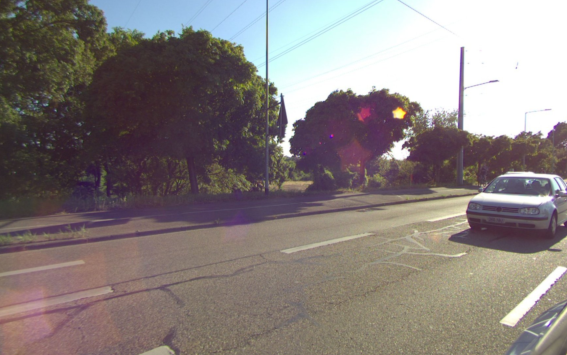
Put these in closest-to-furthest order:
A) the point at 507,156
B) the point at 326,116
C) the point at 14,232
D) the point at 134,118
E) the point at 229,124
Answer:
the point at 14,232
the point at 134,118
the point at 229,124
the point at 326,116
the point at 507,156

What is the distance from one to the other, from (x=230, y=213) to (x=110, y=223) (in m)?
3.23

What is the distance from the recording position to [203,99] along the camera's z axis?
13.4m

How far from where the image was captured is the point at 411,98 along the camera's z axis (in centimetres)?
1842

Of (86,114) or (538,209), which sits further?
(86,114)

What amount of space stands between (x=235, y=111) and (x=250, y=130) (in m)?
1.03

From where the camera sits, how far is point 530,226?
749 centimetres

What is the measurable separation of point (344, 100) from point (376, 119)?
1920 mm

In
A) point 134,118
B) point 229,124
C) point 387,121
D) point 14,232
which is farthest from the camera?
point 387,121

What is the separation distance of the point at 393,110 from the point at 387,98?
34.5 inches

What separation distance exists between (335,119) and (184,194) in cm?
890

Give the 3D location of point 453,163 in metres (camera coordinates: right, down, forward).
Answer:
(17.23, -1.44, 33.65)

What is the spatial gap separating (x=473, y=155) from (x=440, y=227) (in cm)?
2651

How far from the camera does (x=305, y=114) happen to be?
18.8m

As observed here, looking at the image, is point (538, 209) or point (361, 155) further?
point (361, 155)

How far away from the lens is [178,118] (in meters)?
11.4

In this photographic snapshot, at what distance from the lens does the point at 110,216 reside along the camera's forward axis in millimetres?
8667

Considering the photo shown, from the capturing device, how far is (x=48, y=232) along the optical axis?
647cm

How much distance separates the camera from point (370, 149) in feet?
60.9

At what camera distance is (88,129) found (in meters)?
14.4

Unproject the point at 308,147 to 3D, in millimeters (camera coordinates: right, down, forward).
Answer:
(1317, -1526, 17527)

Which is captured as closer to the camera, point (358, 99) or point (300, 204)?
point (300, 204)

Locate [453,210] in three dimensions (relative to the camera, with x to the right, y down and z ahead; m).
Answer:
(6.13, 1.13, 12.01)
